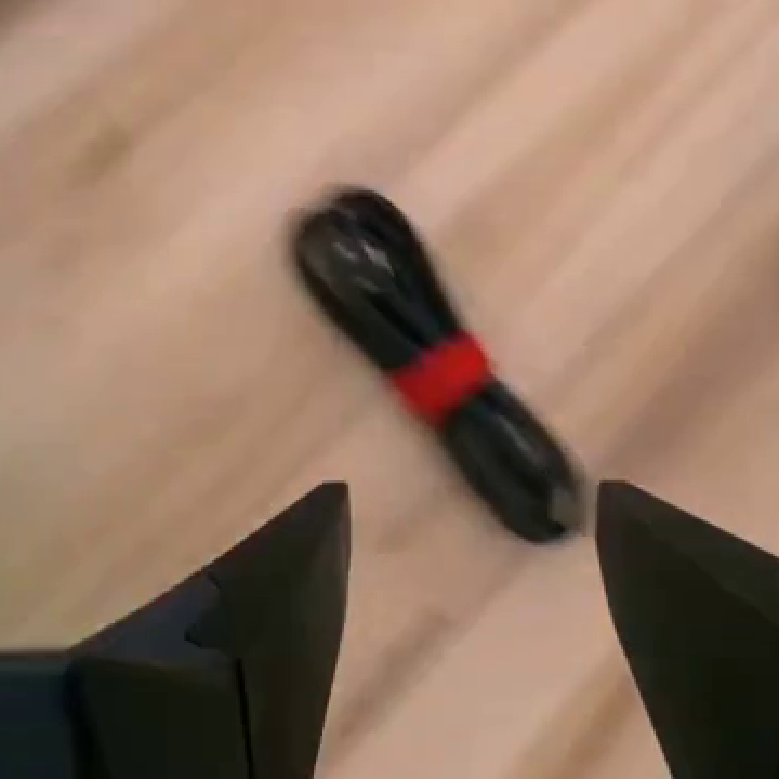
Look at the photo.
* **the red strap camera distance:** 8.3 in.
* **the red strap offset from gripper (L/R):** Left by 0.1 in.
